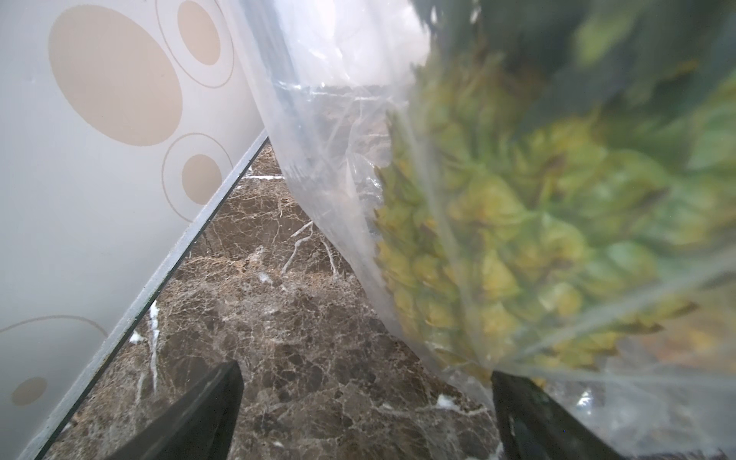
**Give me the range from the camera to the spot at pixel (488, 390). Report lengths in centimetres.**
13.5 centimetres.

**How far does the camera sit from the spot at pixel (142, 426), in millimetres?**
157 millimetres.

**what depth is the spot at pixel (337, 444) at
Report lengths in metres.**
0.138 metres.

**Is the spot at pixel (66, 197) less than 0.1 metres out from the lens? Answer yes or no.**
No.

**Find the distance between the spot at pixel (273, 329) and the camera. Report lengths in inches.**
7.1 inches.

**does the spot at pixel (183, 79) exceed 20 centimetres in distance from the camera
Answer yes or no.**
Yes.

